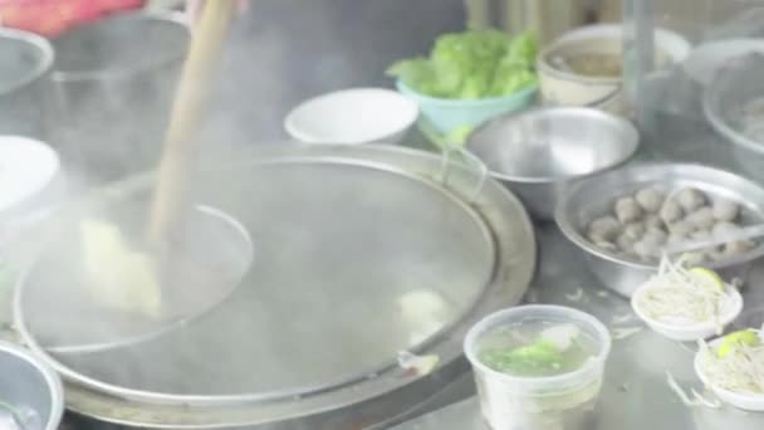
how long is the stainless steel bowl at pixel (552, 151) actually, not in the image Approximately 0.26 m
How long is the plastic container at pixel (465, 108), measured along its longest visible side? Approximately 0.23 m
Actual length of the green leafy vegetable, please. Approximately 0.26 m
